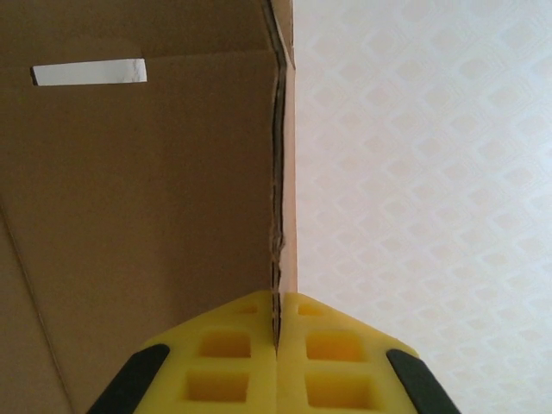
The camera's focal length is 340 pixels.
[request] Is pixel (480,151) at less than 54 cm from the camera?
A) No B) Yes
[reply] B)
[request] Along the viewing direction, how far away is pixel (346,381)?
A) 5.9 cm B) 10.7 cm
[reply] A)
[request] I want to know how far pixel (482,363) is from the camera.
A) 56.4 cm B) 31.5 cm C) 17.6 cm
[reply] A)
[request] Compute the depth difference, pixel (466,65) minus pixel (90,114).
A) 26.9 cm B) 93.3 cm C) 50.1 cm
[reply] A)
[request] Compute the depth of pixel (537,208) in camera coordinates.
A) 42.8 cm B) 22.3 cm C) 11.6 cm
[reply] A)
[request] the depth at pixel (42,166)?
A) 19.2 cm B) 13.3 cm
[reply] B)
